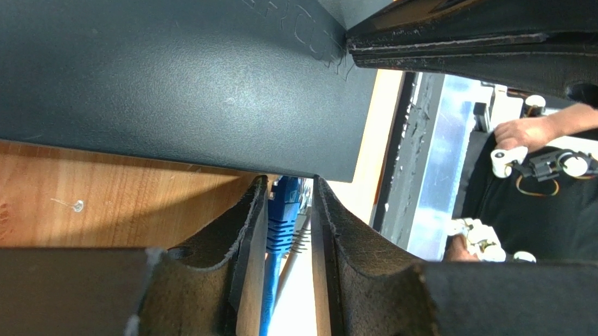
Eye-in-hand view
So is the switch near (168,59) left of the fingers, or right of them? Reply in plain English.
In this image, the switch near (168,59) sits on the gripper's left.
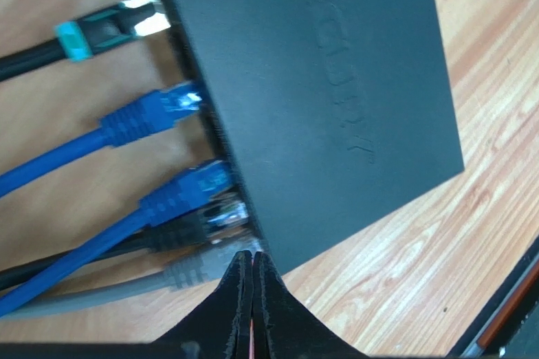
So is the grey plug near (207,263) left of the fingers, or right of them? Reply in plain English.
In this image, the grey plug near (207,263) sits on the gripper's left.
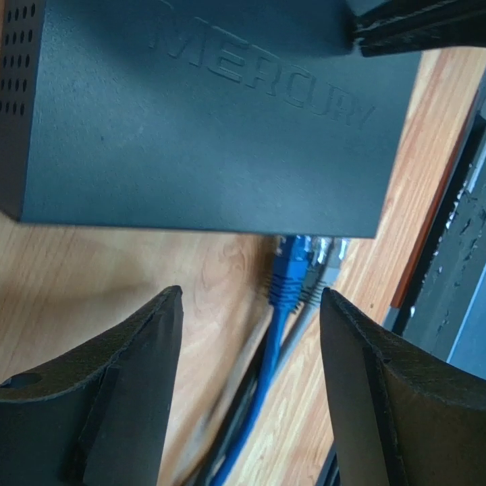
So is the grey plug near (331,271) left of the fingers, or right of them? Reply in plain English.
In this image, the grey plug near (331,271) sits on the gripper's right.
